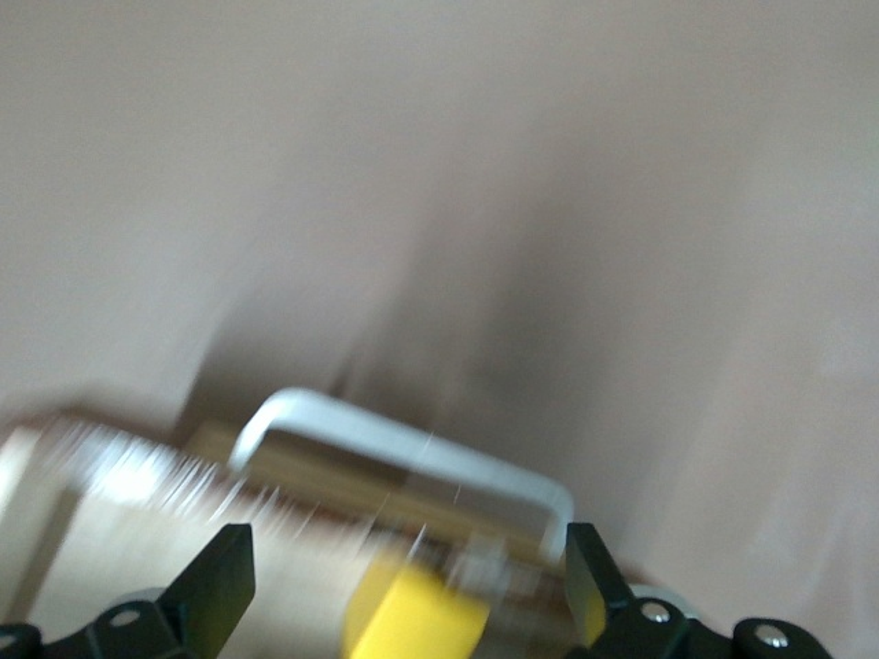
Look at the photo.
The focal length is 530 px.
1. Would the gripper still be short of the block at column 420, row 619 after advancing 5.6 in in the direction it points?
Nope
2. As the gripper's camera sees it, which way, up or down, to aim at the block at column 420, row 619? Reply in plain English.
Pointing the TCP at the block at column 420, row 619 means moving it in the image down.
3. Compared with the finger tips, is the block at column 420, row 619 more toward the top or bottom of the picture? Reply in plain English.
The block at column 420, row 619 is nearer the bottom of the picture than the finger tips.
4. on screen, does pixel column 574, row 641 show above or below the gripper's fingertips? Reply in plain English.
In the photo, pixel column 574, row 641 is below the gripper's fingertips.
